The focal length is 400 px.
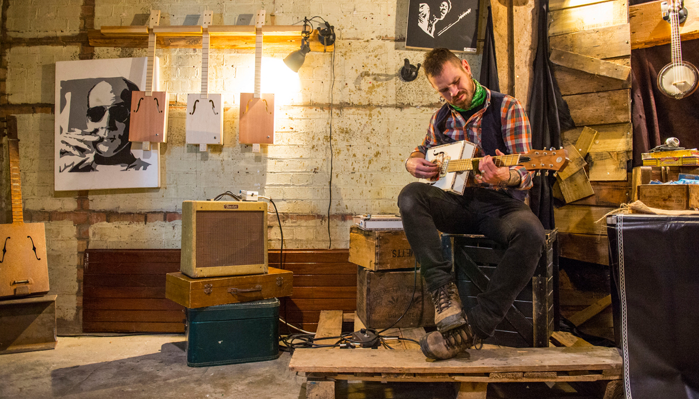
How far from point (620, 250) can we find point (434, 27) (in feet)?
7.33

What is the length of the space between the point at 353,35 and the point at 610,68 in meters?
1.95

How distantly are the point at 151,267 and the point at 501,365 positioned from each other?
2708 mm

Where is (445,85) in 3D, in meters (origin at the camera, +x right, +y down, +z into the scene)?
(0.52, -0.62, 2.14)

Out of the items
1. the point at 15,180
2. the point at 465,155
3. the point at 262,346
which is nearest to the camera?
the point at 465,155

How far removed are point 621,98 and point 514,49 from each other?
0.87 metres

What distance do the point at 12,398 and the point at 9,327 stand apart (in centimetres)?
97

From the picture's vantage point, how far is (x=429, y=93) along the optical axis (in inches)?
129

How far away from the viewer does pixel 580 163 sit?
292cm

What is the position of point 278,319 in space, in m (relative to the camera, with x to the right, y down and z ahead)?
(-0.49, 0.83, 2.72)

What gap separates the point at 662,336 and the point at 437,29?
258cm

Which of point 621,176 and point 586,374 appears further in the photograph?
point 621,176

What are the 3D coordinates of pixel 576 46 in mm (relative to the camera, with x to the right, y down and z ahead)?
(1721, -1162, 3004)

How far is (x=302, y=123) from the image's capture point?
3277 millimetres

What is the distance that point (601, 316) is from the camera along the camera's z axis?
2881 millimetres

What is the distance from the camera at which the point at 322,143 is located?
129 inches

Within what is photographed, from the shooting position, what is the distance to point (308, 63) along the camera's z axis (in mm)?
3293

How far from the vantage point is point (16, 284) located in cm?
283

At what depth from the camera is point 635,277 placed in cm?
178

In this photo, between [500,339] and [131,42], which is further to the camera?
[131,42]

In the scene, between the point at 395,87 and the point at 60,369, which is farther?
the point at 395,87

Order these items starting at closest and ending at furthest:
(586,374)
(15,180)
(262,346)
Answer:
1. (586,374)
2. (262,346)
3. (15,180)

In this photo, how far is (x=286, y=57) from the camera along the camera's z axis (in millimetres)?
3201
